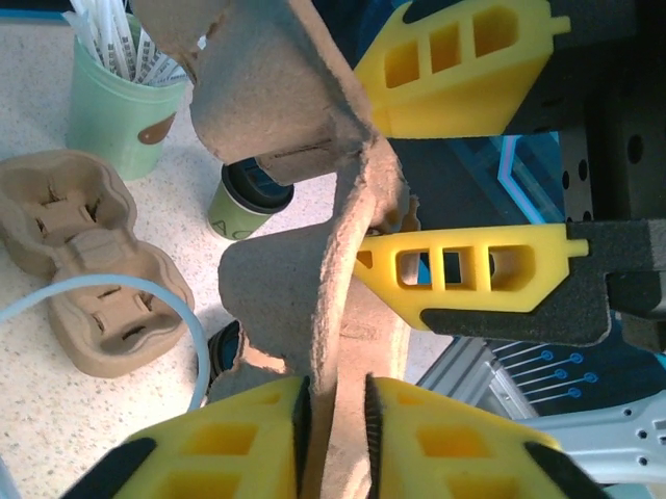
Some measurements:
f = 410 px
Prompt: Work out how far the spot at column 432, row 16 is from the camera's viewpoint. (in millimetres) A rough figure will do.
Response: About 100 millimeters.

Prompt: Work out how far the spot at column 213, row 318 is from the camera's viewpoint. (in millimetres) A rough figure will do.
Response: About 483 millimeters.

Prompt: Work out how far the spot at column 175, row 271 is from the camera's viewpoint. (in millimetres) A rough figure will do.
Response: About 387 millimeters.

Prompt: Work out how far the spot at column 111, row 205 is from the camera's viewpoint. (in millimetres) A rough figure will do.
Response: About 396 millimeters.

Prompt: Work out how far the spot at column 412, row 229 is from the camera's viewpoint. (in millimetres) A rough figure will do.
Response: About 120 millimeters.

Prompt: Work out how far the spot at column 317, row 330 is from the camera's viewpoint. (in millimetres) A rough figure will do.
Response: About 78 millimeters.

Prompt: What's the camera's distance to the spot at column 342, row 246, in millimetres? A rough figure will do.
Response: About 82 millimeters.

